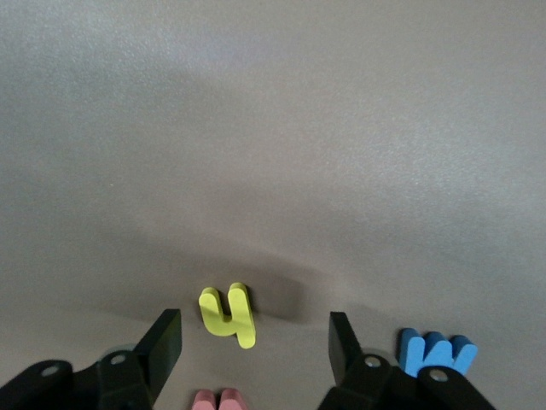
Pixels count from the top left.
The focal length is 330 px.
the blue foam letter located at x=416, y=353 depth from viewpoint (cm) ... 17
